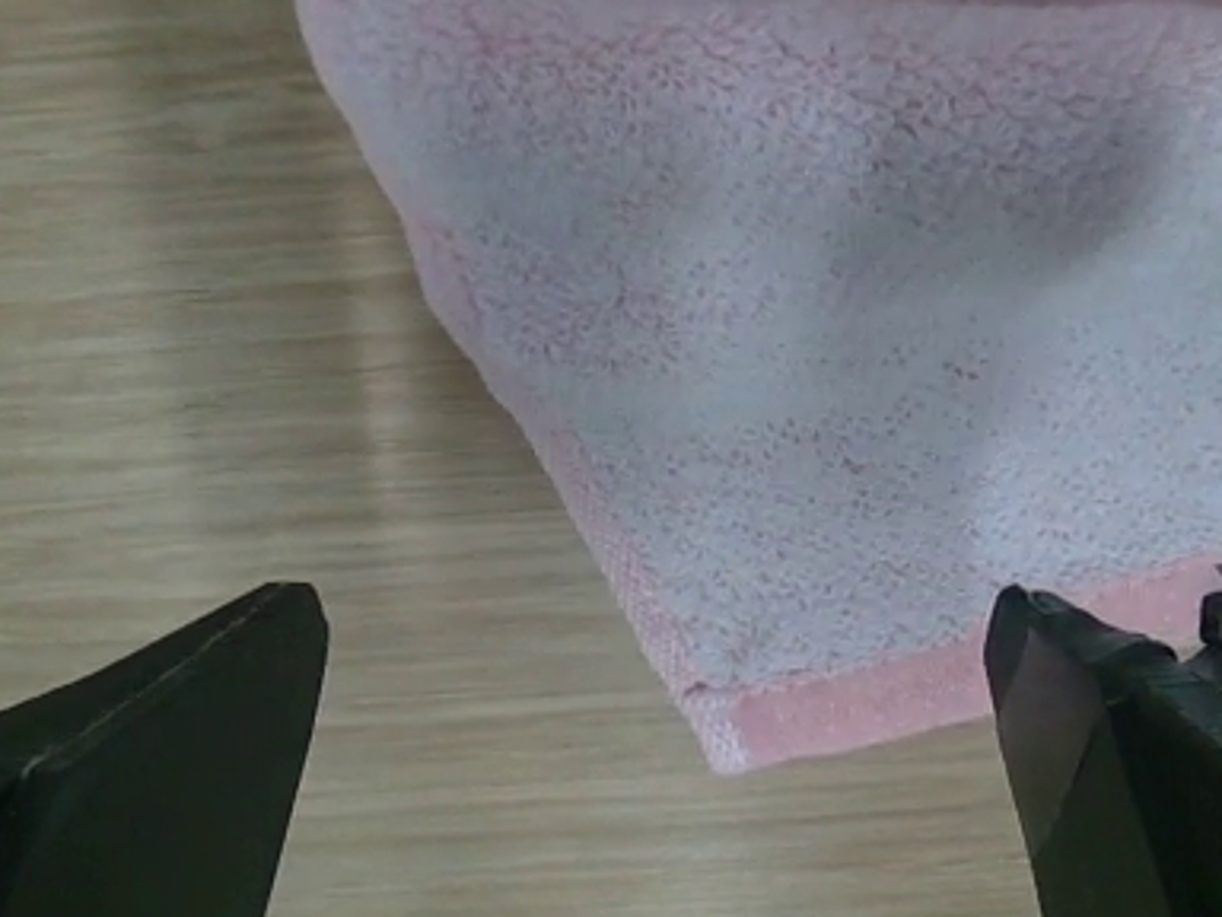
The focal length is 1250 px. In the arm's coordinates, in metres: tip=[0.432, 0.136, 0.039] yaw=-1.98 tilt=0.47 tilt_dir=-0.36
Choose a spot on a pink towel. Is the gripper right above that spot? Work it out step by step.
Pink towel: at (1083, 144)
Spot straight below the gripper: (656, 525)
Gap right in the image ≈ 0.043 m
Gap up in the image ≈ 0.056 m
Image right, in the arm's axes = (cos(yaw), sin(yaw)) = (cos(-1.98), sin(-1.98)) = (-0.398, -0.917)
Image up, in the arm's axes = (-sin(yaw), cos(yaw)) = (0.917, -0.398)
Move = gap right · image right + gap up · image up = 0.043 · (-0.398, -0.917) + 0.056 · (0.917, -0.398) = (0.034, -0.062) m
Goal = tip + move = (0.432, 0.136) + (0.034, -0.062) = (0.466, 0.074) m
Length of the move = √(0.034² + (-0.062)²) = 0.071 m
Lined up (within 0.02 m)? 0.071 ≥ 0.02, so no
